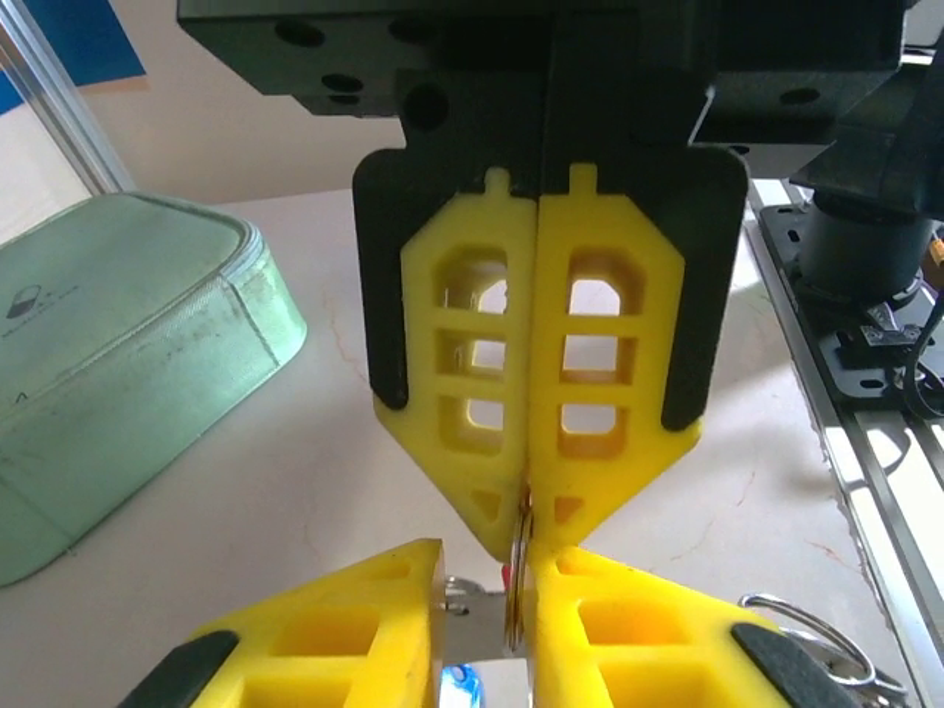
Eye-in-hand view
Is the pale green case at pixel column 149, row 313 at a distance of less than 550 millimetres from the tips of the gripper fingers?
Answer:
yes
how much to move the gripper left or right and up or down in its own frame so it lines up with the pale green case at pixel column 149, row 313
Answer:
left 193 millimetres / down 53 millimetres
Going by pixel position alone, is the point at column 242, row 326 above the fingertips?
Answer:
yes
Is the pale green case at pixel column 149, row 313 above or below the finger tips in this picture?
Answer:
above
